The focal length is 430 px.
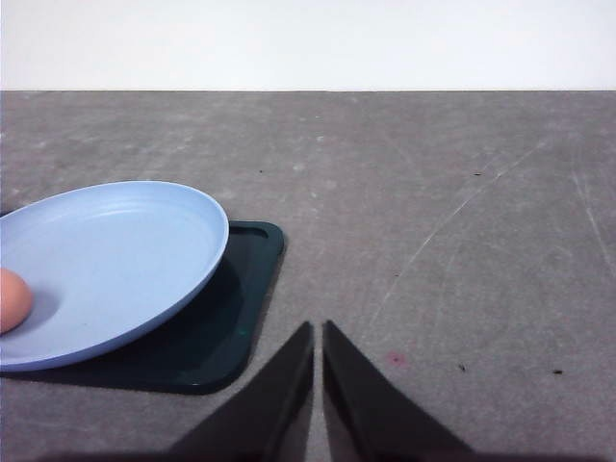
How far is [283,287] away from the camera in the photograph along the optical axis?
31.0 centimetres

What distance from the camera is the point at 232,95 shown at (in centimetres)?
69.0

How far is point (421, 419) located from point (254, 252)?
0.272 metres

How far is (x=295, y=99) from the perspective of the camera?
662 mm

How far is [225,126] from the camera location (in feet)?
1.889

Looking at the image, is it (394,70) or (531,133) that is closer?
(531,133)

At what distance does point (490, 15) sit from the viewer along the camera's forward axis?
61.6 cm

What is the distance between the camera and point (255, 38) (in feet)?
2.172

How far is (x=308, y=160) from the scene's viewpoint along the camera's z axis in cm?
48.6

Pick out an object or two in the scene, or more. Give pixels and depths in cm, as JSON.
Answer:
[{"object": "plate", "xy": [124, 260], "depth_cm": 32.7}, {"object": "egg", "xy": [11, 298], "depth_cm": 25.9}]

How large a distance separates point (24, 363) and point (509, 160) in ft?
1.496

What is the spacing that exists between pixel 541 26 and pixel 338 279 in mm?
534

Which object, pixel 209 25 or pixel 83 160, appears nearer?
pixel 83 160

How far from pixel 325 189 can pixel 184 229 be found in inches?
5.75

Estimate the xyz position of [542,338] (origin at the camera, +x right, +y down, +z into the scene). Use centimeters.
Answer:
(13.7, 6.6, 26.6)

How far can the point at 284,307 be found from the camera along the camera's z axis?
0.293 metres

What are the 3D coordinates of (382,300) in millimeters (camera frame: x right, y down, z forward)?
(45, 48, 297)

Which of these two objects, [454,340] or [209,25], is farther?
[209,25]
